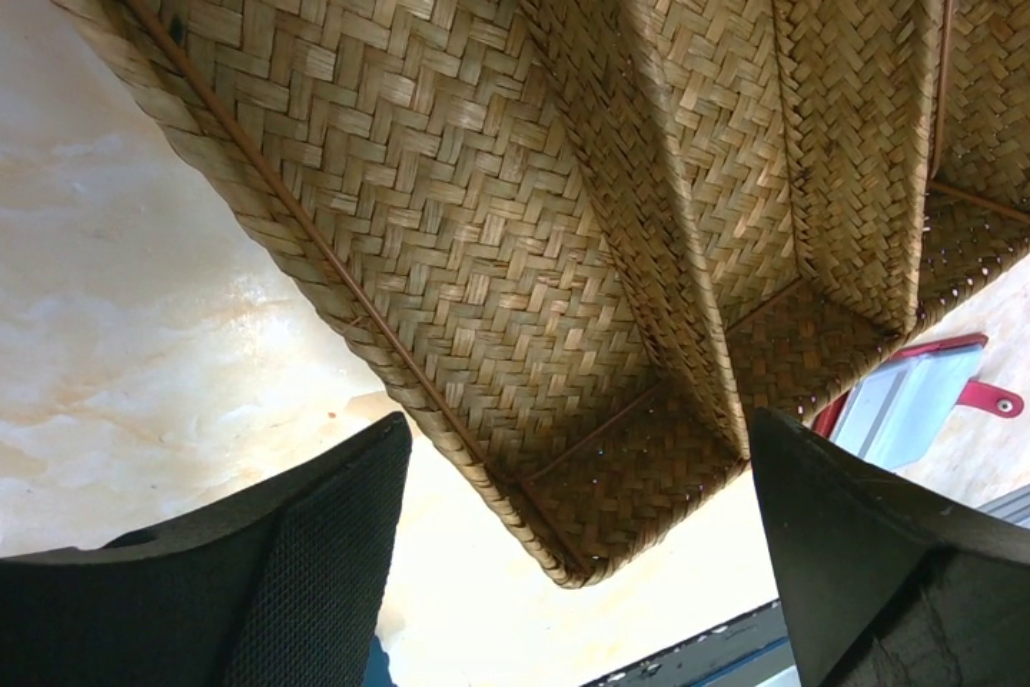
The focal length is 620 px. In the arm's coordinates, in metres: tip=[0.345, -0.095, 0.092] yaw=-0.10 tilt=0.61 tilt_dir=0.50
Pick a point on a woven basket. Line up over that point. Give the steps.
Woven basket: pixel (621, 211)
Going straight down, the gripper lands at: (469, 300)
Offset right in the picture ~ 0.043 m
Offset up in the picture ~ 0.030 m
Picture right, in the arm's axes = (cos(yaw), sin(yaw)) = (cos(-0.10), sin(-0.10)) = (0.995, -0.100)
Picture up, in the arm's axes = (-sin(yaw), cos(yaw)) = (0.100, 0.995)
Move = offset right * picture right + offset up * picture up = 0.043 * (0.995, -0.100) + 0.030 * (0.100, 0.995) = (0.046, 0.026) m
Target = tip + move = (0.345, -0.095) + (0.046, 0.026) = (0.391, -0.069) m
Length of the move = sqrt(0.046**2 + 0.026**2) = 0.053 m
Lined up to begin with (within 0.02 m)? 0.053 >= 0.02, so no
